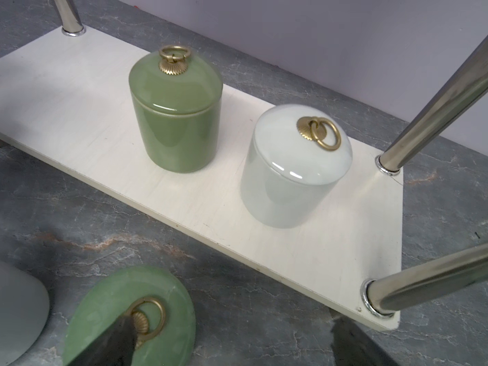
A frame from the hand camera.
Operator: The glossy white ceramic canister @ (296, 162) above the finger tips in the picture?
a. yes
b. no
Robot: a. yes
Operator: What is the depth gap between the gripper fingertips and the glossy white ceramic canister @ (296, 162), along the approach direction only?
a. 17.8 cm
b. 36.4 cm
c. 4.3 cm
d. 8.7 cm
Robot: d. 8.7 cm
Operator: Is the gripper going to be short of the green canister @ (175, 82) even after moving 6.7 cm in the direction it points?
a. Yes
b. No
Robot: a. Yes
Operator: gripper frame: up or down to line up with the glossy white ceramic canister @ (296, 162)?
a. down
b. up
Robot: b. up
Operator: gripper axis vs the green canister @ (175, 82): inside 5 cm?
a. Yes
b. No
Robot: b. No
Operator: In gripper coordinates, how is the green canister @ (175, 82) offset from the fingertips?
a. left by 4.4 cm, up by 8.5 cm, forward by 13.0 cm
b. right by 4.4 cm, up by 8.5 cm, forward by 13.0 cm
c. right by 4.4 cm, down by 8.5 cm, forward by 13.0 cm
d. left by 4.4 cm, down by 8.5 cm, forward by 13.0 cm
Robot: a. left by 4.4 cm, up by 8.5 cm, forward by 13.0 cm
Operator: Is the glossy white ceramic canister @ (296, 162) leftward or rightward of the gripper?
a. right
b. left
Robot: a. right
